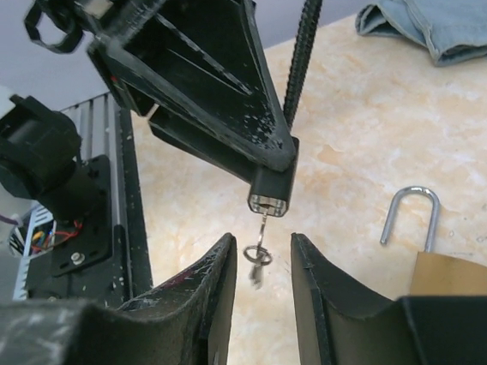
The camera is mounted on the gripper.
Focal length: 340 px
### Measure how far the brass padlock is from the gripper's fingertips. Tell me briefly.
About 7.8 in from the brass padlock.

